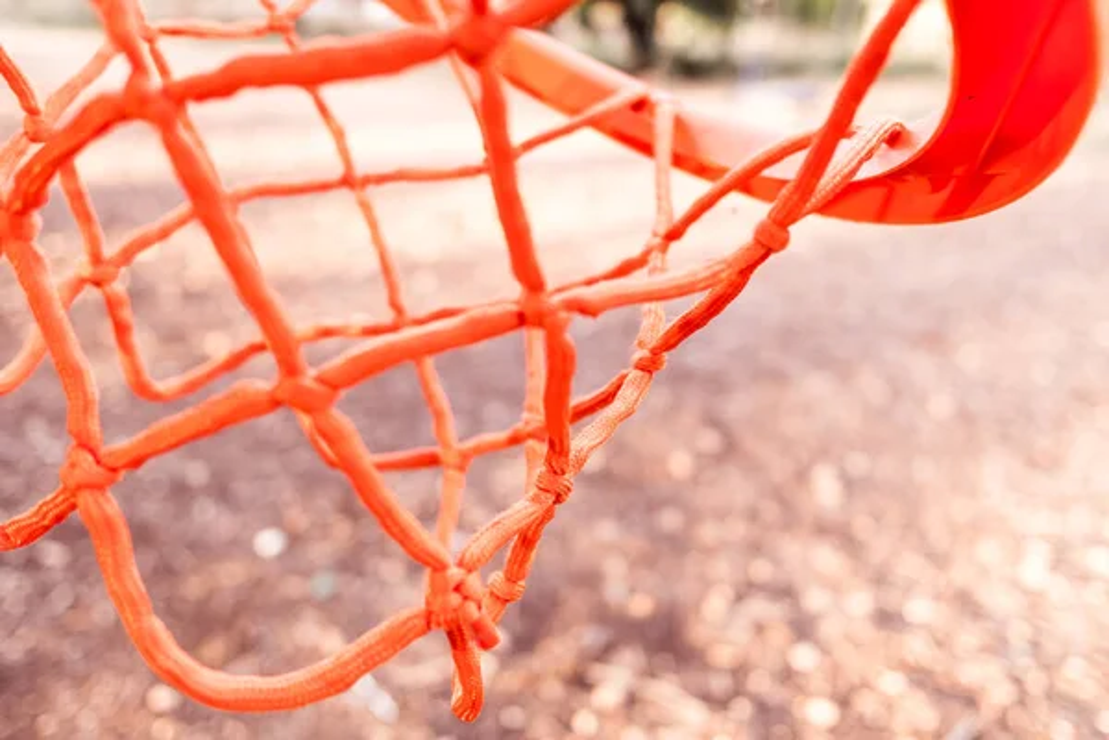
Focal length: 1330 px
the net knot at (461, 605) depth estimate (cm) = 41.7
distance from camera to point (1089, 34) (cm) = 40.8
farther from lens, point (925, 197) or point (161, 95) = point (925, 197)
point (453, 332) depth estimate (cm) = 39.1
